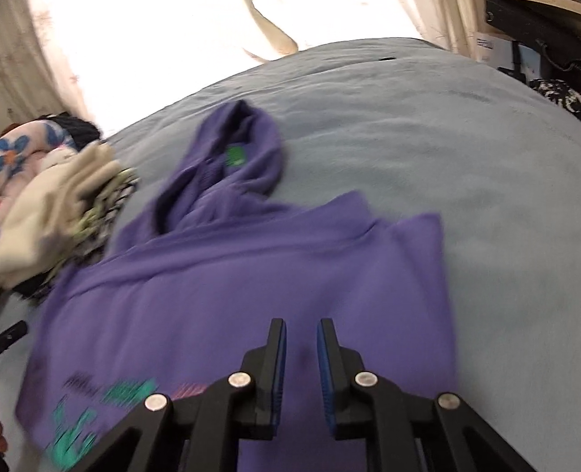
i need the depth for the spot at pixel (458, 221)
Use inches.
8.3

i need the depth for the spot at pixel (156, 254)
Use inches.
10.4

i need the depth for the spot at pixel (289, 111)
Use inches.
18.7

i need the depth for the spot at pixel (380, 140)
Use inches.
13.0

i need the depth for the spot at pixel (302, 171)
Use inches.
13.0

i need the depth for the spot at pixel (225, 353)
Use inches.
6.2

